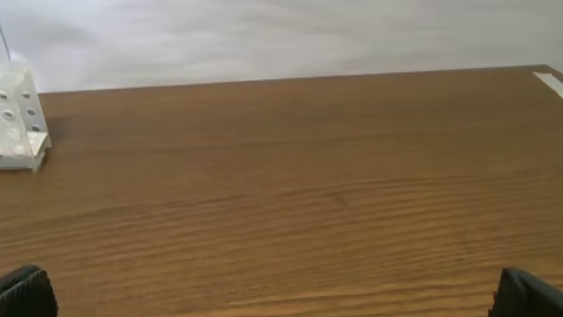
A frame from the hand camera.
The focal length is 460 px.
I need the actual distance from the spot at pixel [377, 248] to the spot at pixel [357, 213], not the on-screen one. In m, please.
roughly 0.044 metres
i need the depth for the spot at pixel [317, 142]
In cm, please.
roughly 50.1 centimetres
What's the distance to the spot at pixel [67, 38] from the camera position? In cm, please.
roughly 55.9 centimetres
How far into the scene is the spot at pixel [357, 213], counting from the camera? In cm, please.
roughly 40.1 centimetres
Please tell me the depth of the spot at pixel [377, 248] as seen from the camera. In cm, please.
roughly 36.5 centimetres
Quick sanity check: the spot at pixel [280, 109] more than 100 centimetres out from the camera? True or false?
false
